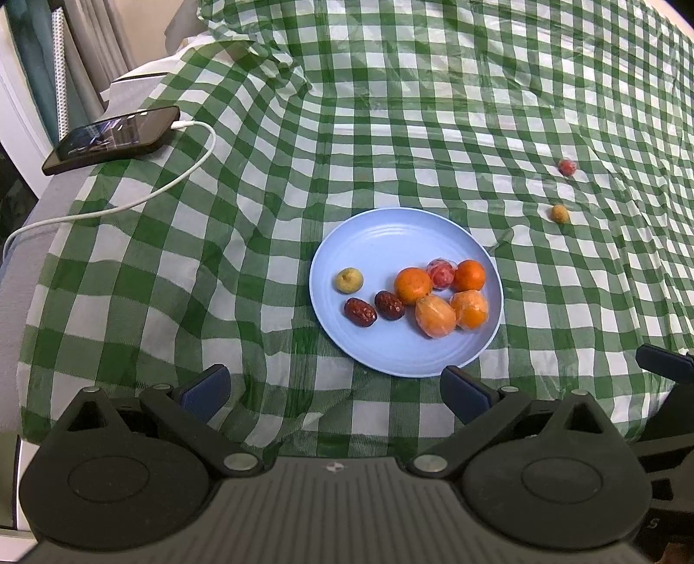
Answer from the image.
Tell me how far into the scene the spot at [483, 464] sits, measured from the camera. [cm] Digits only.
5.5
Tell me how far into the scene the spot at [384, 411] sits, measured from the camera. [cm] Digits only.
27.1
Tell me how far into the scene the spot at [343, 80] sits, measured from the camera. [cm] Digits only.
50.3
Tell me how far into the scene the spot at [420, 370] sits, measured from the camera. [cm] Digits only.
28.0
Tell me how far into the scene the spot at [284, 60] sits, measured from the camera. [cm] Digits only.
42.3
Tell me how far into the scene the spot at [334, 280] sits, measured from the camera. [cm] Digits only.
33.1
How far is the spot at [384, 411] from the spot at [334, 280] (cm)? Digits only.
14.0
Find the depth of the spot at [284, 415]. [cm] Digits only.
25.9
